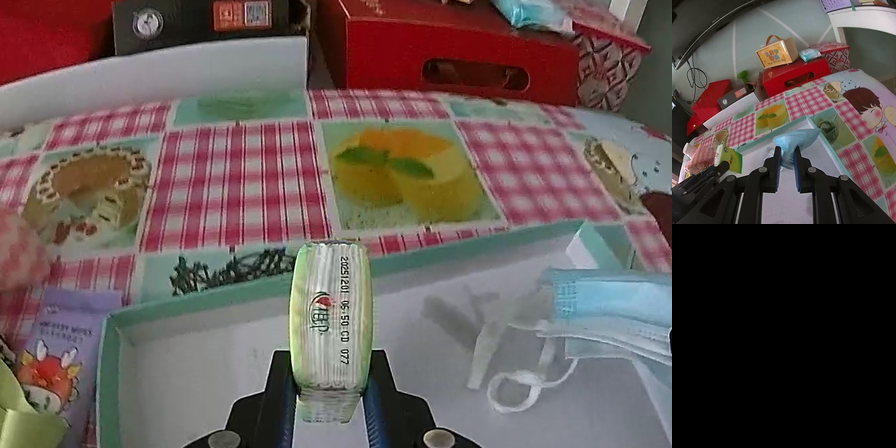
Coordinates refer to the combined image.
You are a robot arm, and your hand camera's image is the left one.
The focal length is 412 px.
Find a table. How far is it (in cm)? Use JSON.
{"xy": [246, 158], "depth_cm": 28.6}
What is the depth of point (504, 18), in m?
0.446
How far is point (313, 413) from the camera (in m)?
0.116
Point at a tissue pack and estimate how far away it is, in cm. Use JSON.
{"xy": [332, 319], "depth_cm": 11.0}
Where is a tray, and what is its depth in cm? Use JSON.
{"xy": [110, 332], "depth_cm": 17.1}
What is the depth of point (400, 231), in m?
0.252
